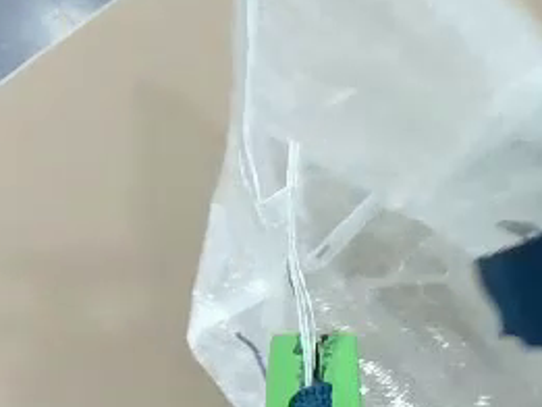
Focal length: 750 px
- measured depth of the point at (x=140, y=84) (centimeters): 42.4
- depth of the point at (x=210, y=3) (centimeters): 43.2
- camera range to the point at (x=61, y=144) (centimeters): 41.7
- estimated depth of the point at (x=214, y=65) (centimeters): 42.8
